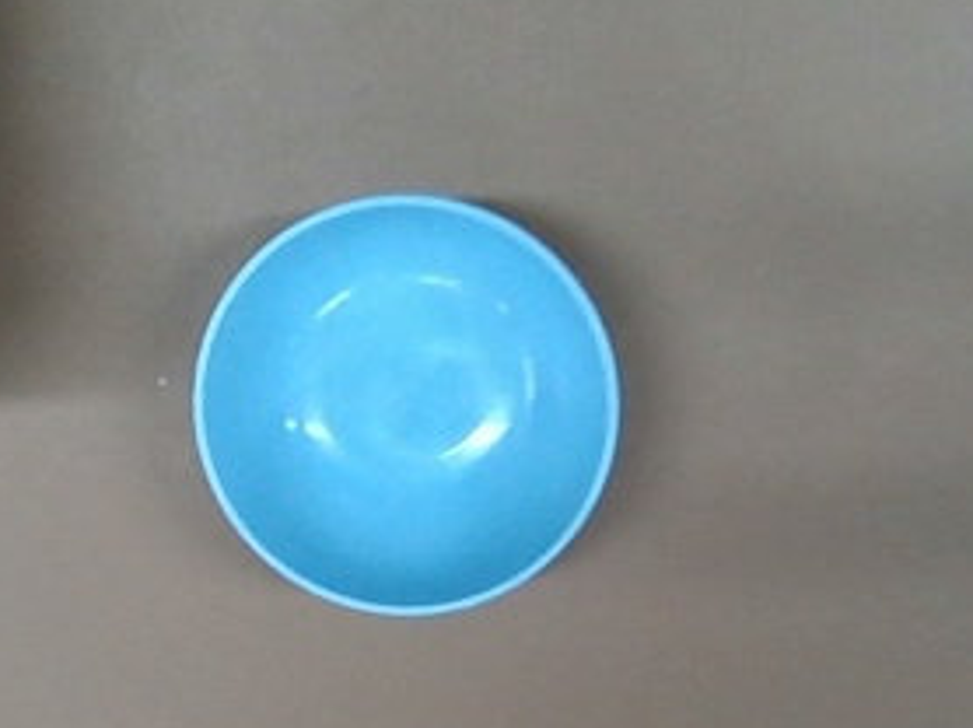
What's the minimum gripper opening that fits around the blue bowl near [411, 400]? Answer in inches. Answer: 5.4 inches
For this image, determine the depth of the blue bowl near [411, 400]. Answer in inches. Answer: 18.4 inches
